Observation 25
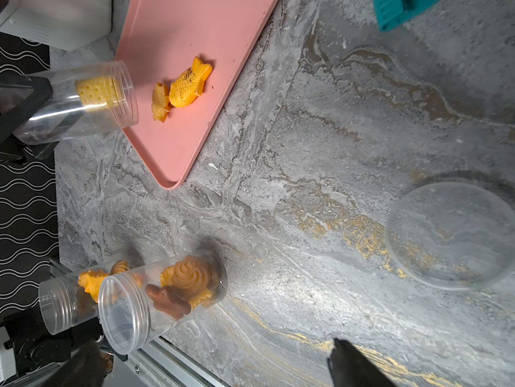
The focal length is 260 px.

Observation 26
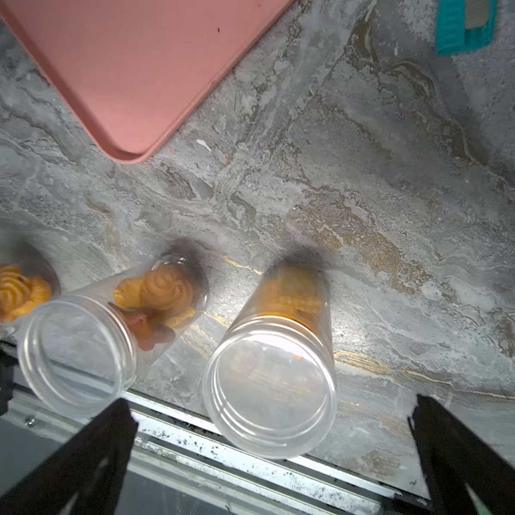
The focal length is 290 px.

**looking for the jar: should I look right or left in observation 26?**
Left.

